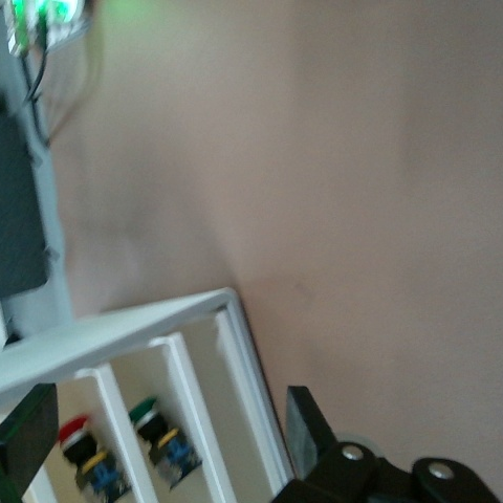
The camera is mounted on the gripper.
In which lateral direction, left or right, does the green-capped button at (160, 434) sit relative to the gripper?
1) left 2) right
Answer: 1
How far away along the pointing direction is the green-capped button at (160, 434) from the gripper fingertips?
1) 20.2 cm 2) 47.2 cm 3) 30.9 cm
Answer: 1
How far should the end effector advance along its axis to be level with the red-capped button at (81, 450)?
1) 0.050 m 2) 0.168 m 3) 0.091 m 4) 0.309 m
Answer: 2
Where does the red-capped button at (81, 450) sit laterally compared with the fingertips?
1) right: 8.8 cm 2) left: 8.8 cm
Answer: 2
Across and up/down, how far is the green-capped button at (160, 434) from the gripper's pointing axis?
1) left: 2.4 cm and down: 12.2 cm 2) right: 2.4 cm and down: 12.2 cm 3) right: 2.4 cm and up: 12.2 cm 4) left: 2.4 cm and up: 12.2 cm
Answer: 1
